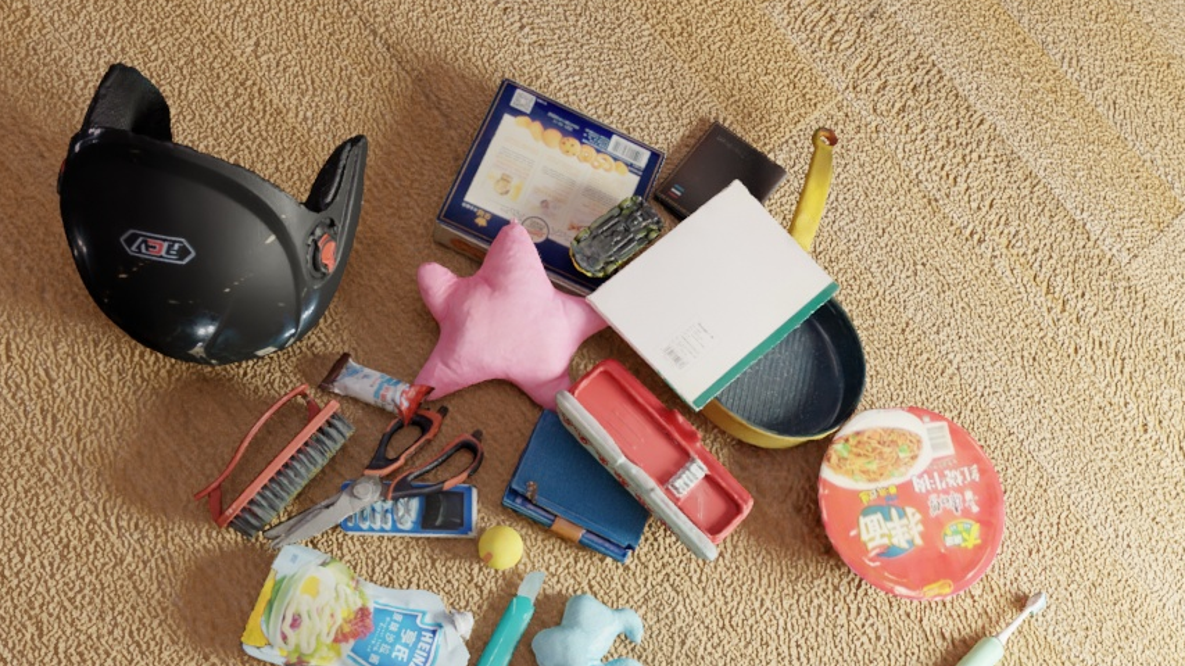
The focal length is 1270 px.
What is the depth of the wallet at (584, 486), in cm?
118.7
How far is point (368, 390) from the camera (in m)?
1.15
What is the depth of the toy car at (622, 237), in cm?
121.1
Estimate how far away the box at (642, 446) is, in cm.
115.9
